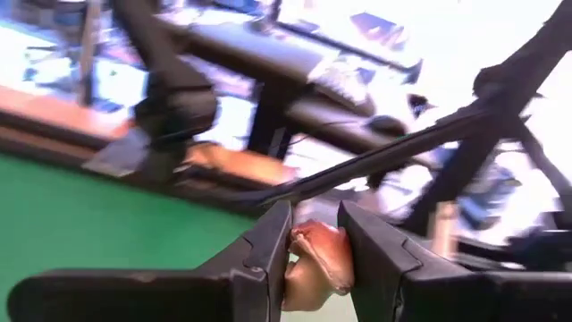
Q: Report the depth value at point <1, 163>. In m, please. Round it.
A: 0.33 m
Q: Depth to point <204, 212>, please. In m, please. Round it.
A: 0.37 m
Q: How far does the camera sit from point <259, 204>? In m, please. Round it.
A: 0.38 m
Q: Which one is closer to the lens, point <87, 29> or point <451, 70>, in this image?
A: point <87, 29>
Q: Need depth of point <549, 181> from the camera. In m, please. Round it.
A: 0.43 m
